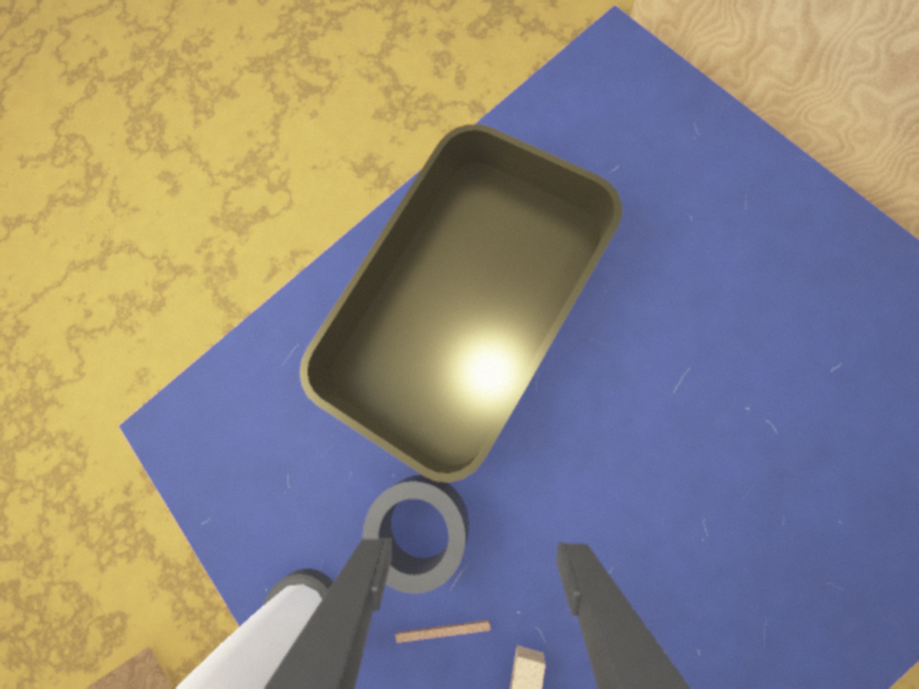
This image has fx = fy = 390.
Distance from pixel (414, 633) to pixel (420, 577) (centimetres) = 8.7
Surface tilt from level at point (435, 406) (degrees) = 0
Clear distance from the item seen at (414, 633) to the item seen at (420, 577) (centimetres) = 5.5
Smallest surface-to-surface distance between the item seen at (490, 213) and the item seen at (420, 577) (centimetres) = 1.1
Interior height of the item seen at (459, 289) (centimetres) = 6.2
